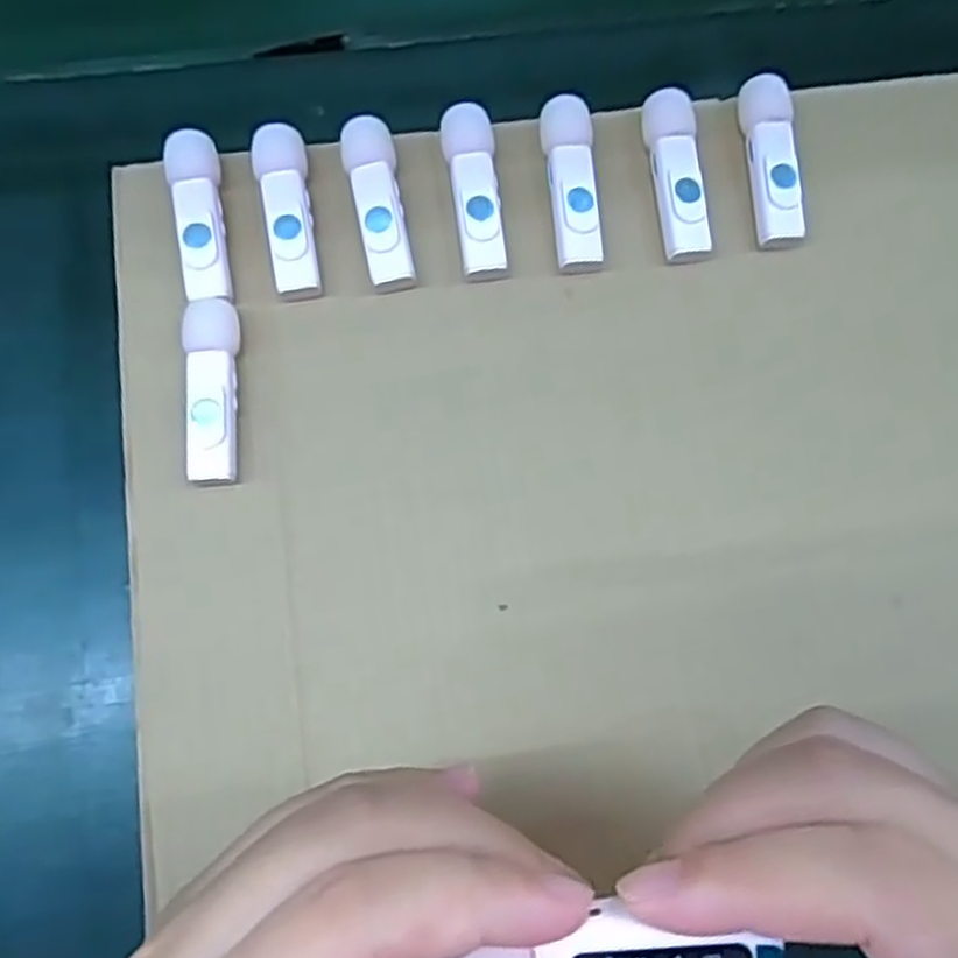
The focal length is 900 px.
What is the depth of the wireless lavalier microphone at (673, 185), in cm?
33.3
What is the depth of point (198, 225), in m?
0.320
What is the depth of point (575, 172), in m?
0.326
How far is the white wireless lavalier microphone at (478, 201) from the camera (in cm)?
33.2
